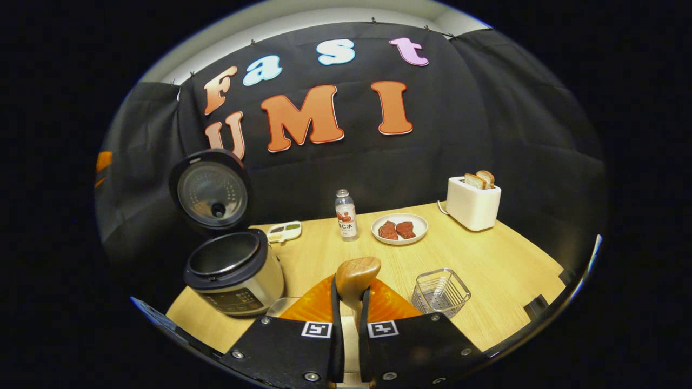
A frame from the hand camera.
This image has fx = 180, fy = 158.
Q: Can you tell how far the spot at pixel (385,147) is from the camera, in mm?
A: Close to 724 mm.
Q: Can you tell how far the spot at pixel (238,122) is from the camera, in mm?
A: Close to 669 mm.
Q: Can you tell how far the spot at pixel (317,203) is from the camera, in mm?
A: Close to 823 mm.
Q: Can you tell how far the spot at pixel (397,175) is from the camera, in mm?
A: Close to 770 mm.
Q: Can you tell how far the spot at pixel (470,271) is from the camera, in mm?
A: Close to 308 mm.
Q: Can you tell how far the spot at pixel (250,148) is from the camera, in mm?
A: Close to 724 mm.
